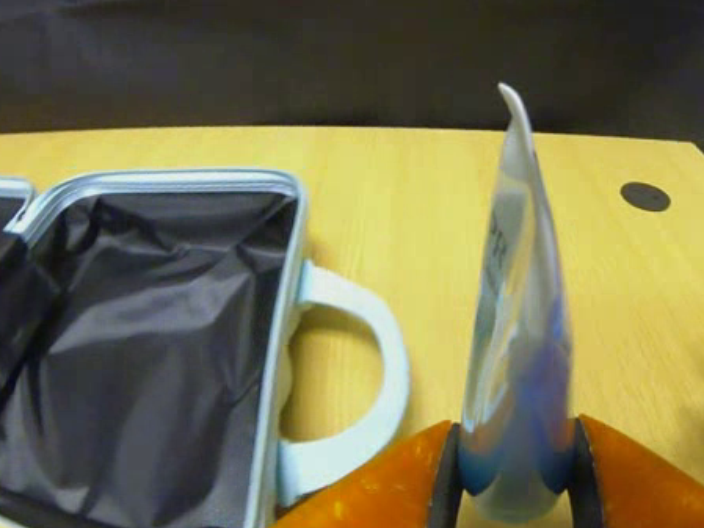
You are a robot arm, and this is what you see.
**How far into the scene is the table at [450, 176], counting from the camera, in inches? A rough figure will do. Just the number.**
19

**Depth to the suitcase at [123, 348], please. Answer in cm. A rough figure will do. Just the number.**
32

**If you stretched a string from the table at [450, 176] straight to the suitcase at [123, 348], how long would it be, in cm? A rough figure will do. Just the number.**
34

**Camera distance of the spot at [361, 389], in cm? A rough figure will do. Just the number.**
30

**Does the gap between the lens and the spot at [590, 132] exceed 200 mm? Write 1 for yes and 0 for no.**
1

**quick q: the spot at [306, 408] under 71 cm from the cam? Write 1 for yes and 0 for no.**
1

